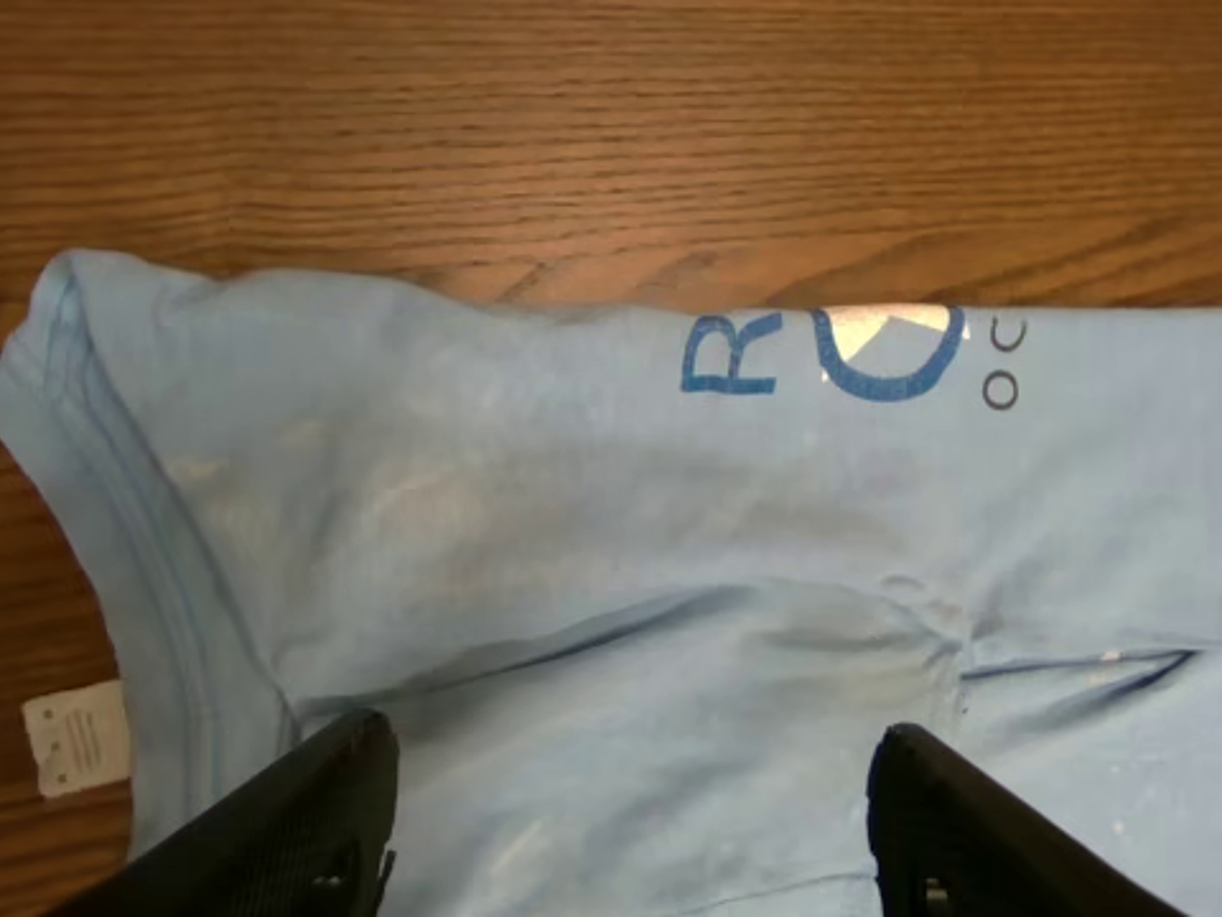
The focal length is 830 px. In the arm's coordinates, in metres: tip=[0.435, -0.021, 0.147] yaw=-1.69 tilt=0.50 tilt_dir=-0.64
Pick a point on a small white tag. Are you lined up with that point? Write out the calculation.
Small white tag: at (72, 739)
Going straight down, the gripper lands at: (500, 566)
Offset right in the image ≈ -0.112 m
Offset up in the image ≈ -0.044 m
Image right, in the arm's axes = (cos(yaw), sin(yaw)) = (cos(-1.69), sin(-1.69)) = (-0.119, -0.993)
Image up, in the arm's axes = (-sin(yaw), cos(yaw)) = (0.993, -0.119)
Move = offset right × image right + offset up × image up = -0.112 × (-0.119, -0.993) + (-0.044) × (0.993, -0.119) = (-0.030, 0.116) m
Target = tip + move = (0.435, -0.021) + (-0.030, 0.116) = (0.405, 0.095) m
Distance to move = √((-0.030)² + 0.116²) = 0.120 m
Lined up (within 0.02 m)? 0.120 ≥ 0.02, so no
